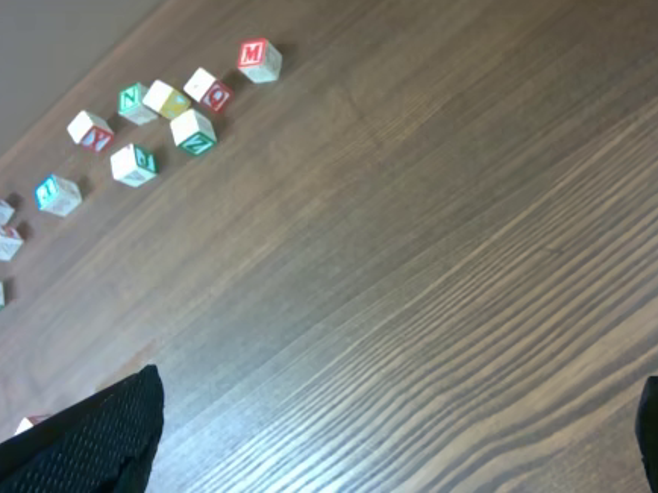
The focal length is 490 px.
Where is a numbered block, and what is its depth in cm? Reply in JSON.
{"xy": [261, 59], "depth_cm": 48.2}
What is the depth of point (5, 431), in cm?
48.8
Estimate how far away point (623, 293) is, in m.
0.346
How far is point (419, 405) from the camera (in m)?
0.370
